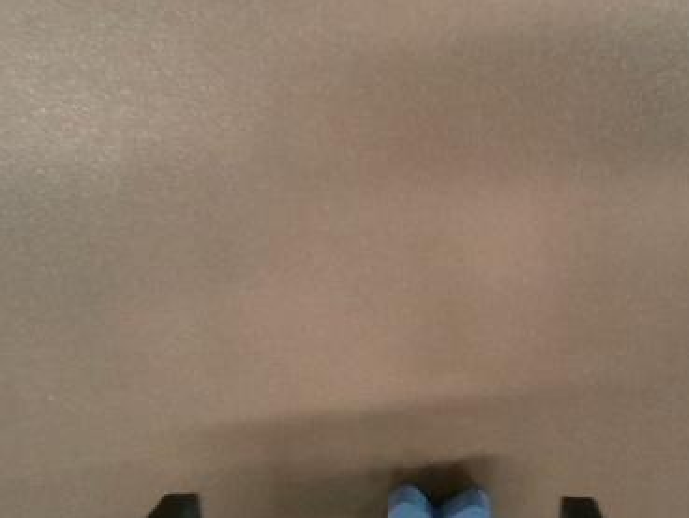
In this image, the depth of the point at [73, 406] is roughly 174 mm.
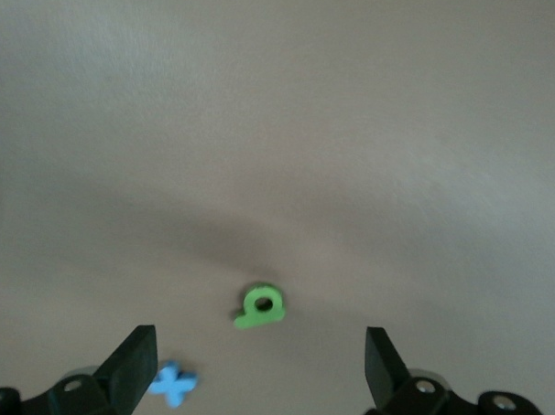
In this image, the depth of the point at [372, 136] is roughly 207 mm.
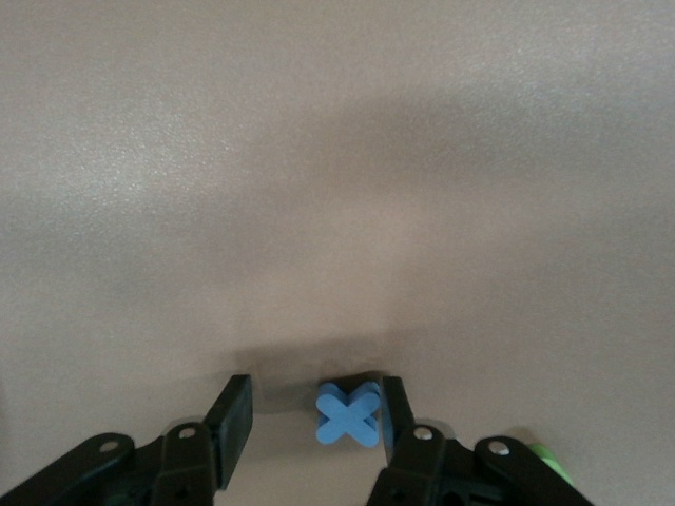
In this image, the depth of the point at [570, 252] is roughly 147 mm.
